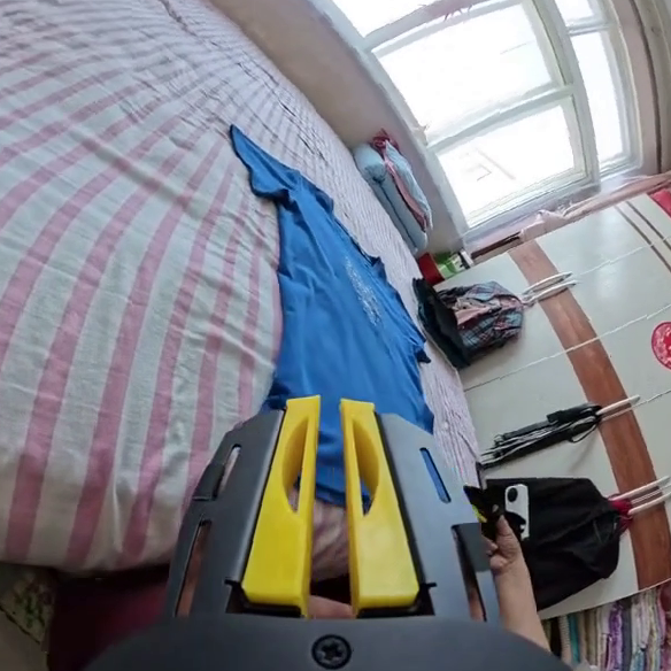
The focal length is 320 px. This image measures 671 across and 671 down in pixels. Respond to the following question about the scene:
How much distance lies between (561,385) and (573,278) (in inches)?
37.54

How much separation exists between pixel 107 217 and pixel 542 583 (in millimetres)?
2270

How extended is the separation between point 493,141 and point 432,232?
1.085 m

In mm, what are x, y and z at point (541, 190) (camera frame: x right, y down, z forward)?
(2094, -1582, 2840)

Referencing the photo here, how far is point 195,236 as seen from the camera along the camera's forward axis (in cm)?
34.9

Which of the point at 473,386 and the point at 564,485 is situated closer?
the point at 564,485

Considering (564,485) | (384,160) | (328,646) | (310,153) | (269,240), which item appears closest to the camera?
(328,646)

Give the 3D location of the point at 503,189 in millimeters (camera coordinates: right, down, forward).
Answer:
(1729, -1584, 3008)

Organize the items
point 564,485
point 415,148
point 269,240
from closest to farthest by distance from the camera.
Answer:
point 269,240
point 564,485
point 415,148

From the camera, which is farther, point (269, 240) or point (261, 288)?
point (269, 240)

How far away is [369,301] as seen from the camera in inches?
30.05

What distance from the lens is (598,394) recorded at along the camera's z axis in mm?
1765

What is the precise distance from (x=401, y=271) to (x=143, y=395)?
4.610 ft

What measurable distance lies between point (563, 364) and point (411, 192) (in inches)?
61.76

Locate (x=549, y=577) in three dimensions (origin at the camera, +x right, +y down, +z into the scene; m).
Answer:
(1.268, 1.290, 1.251)

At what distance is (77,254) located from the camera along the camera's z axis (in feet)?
0.640

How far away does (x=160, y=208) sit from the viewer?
316mm

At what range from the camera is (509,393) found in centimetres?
212.2

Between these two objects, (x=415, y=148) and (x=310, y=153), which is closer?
(x=310, y=153)

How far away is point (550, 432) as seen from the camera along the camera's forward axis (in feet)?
5.857

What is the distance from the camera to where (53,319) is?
16.0cm

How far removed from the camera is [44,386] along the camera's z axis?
0.462 ft

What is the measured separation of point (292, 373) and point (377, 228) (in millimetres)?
1242
